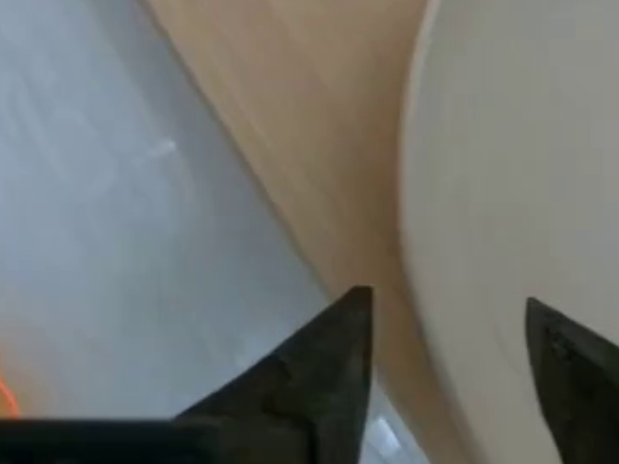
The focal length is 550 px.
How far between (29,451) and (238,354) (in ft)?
0.765

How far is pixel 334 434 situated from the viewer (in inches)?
2.90

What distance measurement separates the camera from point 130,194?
0.863 feet

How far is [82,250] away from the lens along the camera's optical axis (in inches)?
10.22

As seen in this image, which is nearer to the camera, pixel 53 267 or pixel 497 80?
pixel 497 80

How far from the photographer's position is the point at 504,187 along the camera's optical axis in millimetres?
120

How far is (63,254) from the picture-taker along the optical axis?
0.847 feet

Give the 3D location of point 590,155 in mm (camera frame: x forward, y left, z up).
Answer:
(128, -69, 19)

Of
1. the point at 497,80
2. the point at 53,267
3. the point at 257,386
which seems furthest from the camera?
the point at 53,267

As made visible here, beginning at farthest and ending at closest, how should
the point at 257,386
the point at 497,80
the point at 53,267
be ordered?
the point at 53,267 → the point at 497,80 → the point at 257,386

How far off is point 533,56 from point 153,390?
0.711 ft

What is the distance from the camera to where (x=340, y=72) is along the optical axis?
12.9 centimetres

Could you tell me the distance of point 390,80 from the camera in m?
0.131

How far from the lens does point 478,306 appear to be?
119 millimetres

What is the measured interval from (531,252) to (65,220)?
0.207 m

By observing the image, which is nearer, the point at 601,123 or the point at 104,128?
the point at 601,123

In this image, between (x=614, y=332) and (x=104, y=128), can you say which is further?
(x=104, y=128)

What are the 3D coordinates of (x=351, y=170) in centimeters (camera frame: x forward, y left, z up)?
(12.9, -1.0, 1.4)

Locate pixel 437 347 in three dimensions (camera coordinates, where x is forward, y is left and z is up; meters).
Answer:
(0.123, -0.029, -0.026)

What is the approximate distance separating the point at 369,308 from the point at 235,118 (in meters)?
0.055

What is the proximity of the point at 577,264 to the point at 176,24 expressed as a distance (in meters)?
0.108

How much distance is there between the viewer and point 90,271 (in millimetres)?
260

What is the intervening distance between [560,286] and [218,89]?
0.300 feet
